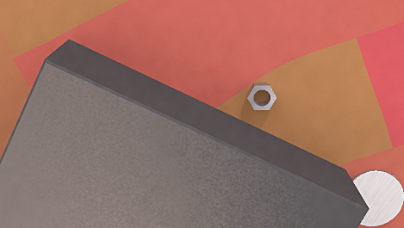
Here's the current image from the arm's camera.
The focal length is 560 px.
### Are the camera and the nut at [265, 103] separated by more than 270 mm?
no

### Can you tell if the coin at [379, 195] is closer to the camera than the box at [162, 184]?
no

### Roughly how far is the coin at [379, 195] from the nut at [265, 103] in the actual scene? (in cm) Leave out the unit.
6.2

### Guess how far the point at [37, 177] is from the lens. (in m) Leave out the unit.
0.188

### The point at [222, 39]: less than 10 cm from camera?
no

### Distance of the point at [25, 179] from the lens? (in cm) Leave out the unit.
18.8

